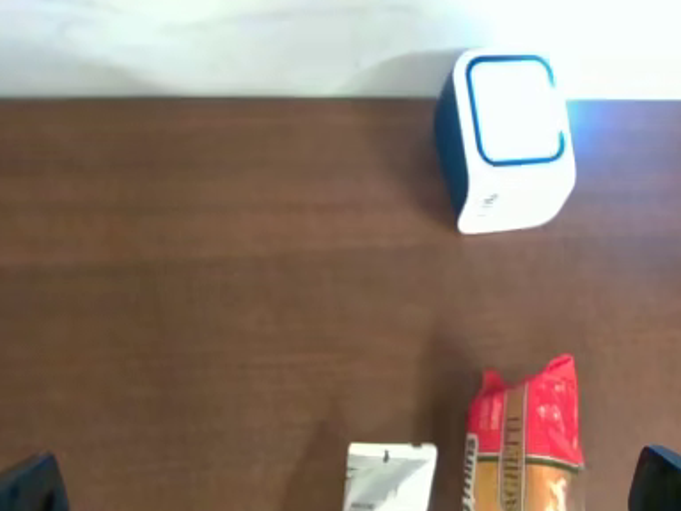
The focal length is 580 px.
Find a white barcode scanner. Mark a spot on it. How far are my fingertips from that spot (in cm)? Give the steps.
Where the fingertips would meet: pixel (348, 484), depth ≈ 9.5 cm
White barcode scanner: pixel (502, 135), depth ≈ 44.2 cm
Forward = object depth − fingertip depth = 44.2 − 9.5 = 34.7 cm
Right of the fingertips ≈ 11.5 cm
Down from the fingertips ≈ -14.5 cm
Distance = √(forward² + right² + down²) = √(34.7² + 11.5² + (-14.5)²) = 39.3 cm
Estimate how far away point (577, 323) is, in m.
0.47
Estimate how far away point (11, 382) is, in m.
0.38
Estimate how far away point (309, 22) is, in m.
0.45
